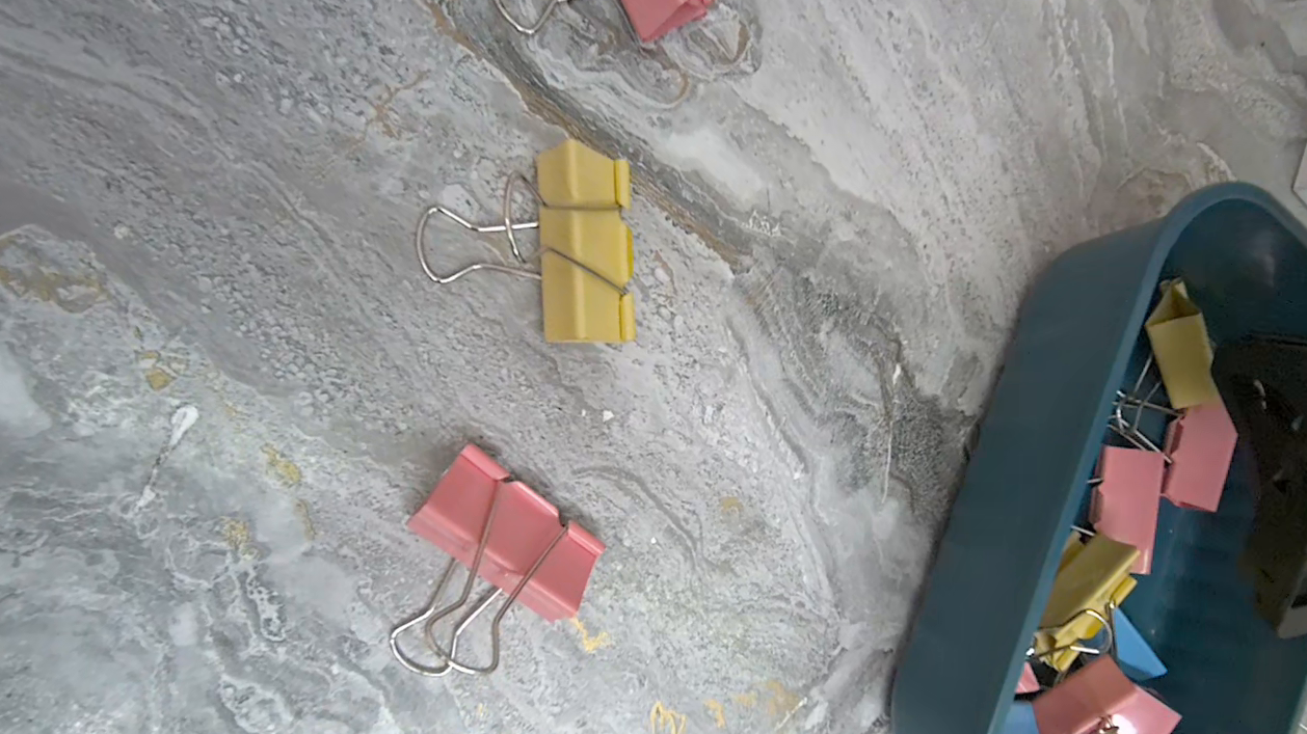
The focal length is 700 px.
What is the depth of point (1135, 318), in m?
0.221
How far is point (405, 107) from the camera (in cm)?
18.8
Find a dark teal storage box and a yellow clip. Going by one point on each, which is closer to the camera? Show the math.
Dark teal storage box: at (1265, 282), depth: about 27.6 cm
Yellow clip: at (580, 179), depth: about 19.0 cm
Compare the depths: 19.0 < 27.6
Closer to the camera: yellow clip
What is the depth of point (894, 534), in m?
0.270
